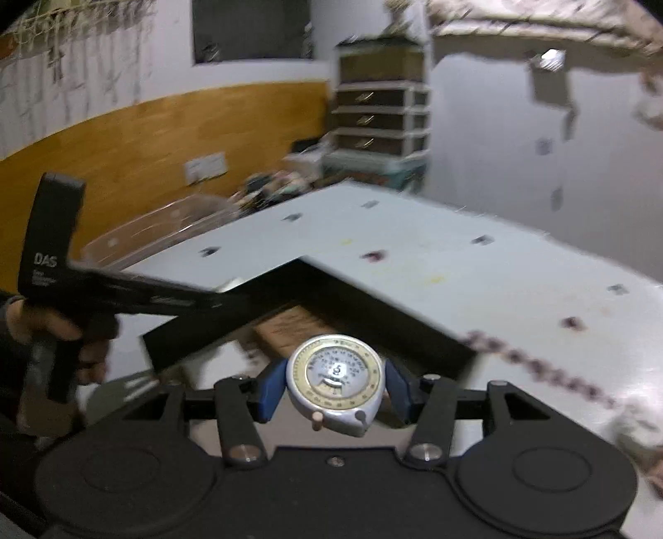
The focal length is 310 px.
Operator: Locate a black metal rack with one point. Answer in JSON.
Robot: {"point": null}
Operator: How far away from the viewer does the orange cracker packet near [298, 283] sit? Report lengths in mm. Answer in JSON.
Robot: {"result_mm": null}
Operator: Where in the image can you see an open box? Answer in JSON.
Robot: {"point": [373, 307]}
